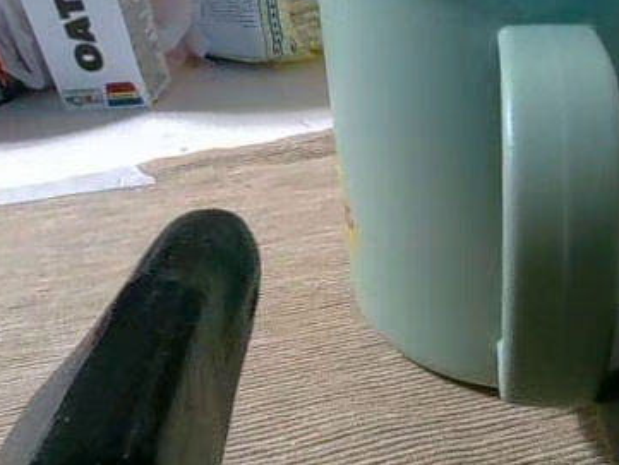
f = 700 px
**Question:** closer to camera: the spot at (x=352, y=55) or the spot at (x=201, y=299)?
(1) the spot at (x=201, y=299)
(2) the spot at (x=352, y=55)
**Answer:** 1

**Question:** What distance is the spot at (x=42, y=129) from the camera at?
(1) 0.50 m
(2) 0.32 m
**Answer:** 2

**Question:** What's the distance to the spot at (x=376, y=79) from the camera position?
(1) 0.06 m
(2) 0.11 m
**Answer:** 2

